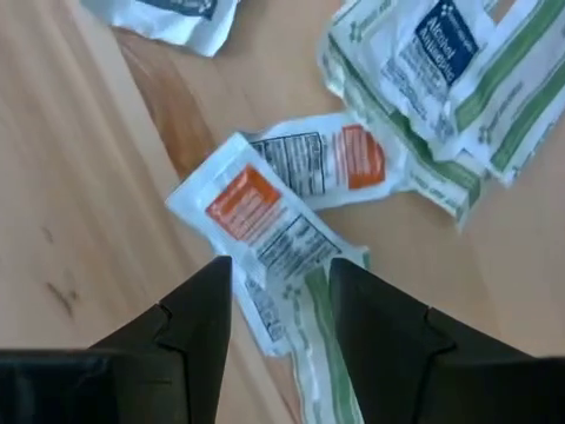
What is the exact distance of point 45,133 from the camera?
110 millimetres

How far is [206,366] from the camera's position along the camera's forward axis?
0.068 meters

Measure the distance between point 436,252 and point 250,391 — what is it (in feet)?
0.271

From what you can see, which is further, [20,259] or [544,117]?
[544,117]

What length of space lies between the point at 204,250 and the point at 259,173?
0.031 metres

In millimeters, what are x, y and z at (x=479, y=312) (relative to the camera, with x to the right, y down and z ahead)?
(74, 38, 149)

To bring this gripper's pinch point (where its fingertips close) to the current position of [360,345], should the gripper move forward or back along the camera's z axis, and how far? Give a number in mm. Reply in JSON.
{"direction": "back", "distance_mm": 24}

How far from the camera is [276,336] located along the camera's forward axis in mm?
130

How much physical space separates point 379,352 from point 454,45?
10.9 centimetres

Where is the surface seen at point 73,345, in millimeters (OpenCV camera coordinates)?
(-67, 43, 116)

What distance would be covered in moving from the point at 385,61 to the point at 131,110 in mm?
84

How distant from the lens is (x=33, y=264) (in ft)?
0.367

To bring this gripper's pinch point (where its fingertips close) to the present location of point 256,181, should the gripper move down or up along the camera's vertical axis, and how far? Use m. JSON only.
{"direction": "up", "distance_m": 0.030}

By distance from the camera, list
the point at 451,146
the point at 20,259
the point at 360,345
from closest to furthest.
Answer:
the point at 360,345, the point at 20,259, the point at 451,146

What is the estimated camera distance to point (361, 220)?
0.134 m

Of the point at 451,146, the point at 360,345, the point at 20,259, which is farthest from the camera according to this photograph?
the point at 451,146

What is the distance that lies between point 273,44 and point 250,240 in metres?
0.064

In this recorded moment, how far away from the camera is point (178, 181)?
0.120m

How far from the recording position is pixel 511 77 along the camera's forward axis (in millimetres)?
140

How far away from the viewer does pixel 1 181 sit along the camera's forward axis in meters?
0.108

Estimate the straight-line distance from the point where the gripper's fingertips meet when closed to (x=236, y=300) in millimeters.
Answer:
26

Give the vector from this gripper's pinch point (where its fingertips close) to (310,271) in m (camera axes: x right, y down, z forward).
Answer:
(0.008, 0.000, 0.019)

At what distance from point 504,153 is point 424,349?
104 mm

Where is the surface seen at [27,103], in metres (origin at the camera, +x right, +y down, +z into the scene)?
(-0.077, -0.033, 0.108)

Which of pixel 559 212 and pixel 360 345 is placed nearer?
pixel 360 345

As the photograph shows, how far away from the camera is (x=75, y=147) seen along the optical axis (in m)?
0.112

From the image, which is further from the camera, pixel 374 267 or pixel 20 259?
pixel 374 267
